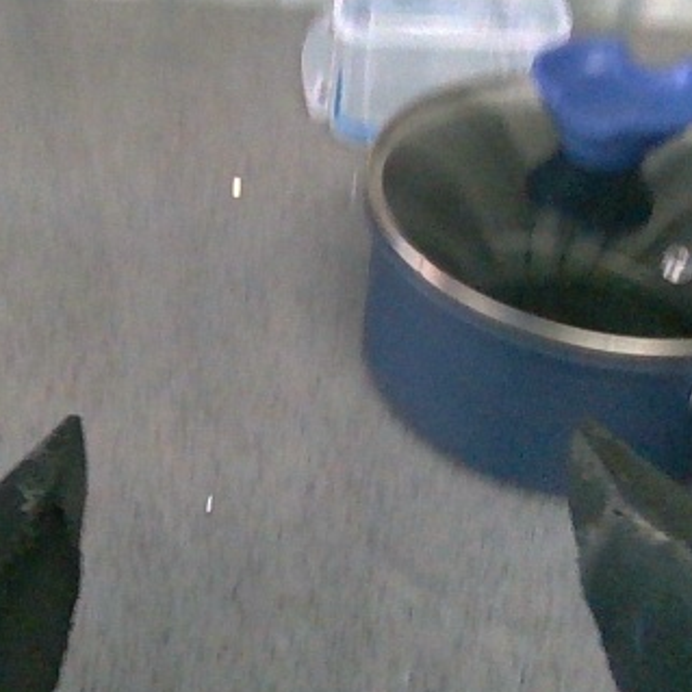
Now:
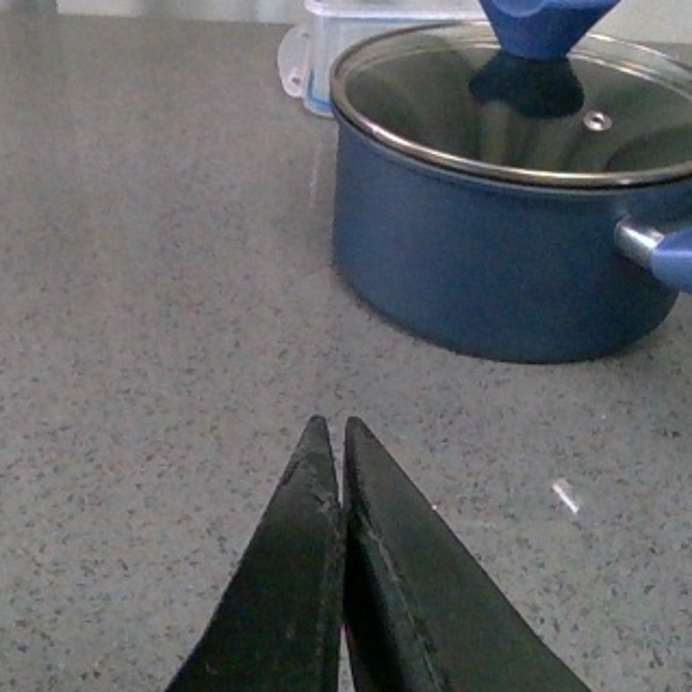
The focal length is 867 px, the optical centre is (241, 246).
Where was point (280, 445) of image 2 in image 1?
[309, 622]
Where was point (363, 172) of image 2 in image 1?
[395, 291]
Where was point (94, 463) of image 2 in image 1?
[106, 644]
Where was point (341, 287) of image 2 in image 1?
[373, 390]
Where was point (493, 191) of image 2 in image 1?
[546, 355]
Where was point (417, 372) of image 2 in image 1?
[457, 513]
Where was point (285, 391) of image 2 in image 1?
[313, 541]
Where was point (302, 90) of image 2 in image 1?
[329, 105]
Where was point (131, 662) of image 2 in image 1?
out of view
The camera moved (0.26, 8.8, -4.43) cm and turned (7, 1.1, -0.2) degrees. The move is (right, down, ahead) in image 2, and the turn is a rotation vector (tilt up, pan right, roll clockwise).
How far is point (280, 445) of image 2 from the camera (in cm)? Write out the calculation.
Match in image 1: (309, 622)
Lens distortion: small
With the camera's turn undone = (309, 622) rotated by (-7, -1.1, 0.2) degrees = (294, 755)
Shift in y = 755 - 445 = 310 px
Pixels from centre = 755 - 246 = 509 px
Depth = (focal length * move down - pixels from centre * move ahead) / shift = (867 * 8.8 - 509 * (-4.43)) / 310 = (7629.6 - (-2254.87)) / 310 = 9884.47 / 310 = 31.9 cm
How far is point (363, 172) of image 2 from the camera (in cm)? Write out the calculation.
Match in image 1: (395, 291)
Lens distortion: small
With the camera's turn undone = (395, 291) rotated by (-7, -1.1, 0.2) degrees = (380, 399)
Shift in y = 399 - 172 = 227 px
Pixels from centre = 399 - 246 = 153 px
Depth = (focal length * move down - pixels from centre * move ahead) / shift = (867 * 8.8 - 153 * (-4.43)) / 227 = (7629.6 - (-677.79)) / 227 = 8307.39 / 227 = 36.6 cm
